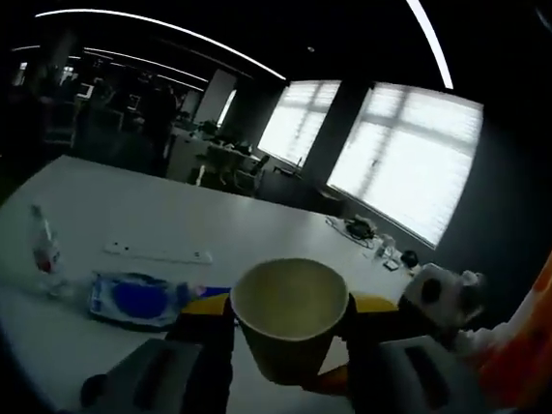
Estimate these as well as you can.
Operator: Give the depth of the long white strip @ [158, 254] relative to the camera. [centimeters]
Robot: 44.2 centimeters
Operator: How far would I have to move to get from the spot at pixel [253, 328] to the long white strip @ [158, 254] in a straight line, in centimeters?
Robot: 46.5 centimeters
Operator: Looking at this photo, is the spot at pixel [281, 92] farther from the camera than the spot at pixel [267, 359]?
Robot: yep
Operator: What's the distance from my viewpoint to the spot at pixel [418, 250], in centimeters?
Robot: 174.8 centimeters
Operator: How far is the spot at pixel [395, 103] located from the spot at pixel [310, 156], in centimeters?
Robot: 160.3 centimeters
Operator: If I'm looking through this camera, how far away is the spot at pixel [395, 103], in centimeters?
Robot: 218.0 centimeters
Operator: Is it the case that the spot at pixel [143, 266] is closer to the camera than the spot at pixel [310, 156]?
Robot: yep
Operator: How far does the spot at pixel [253, 328] lie from the point of view of this shot, in centimeters?
Robot: 8.1 centimeters
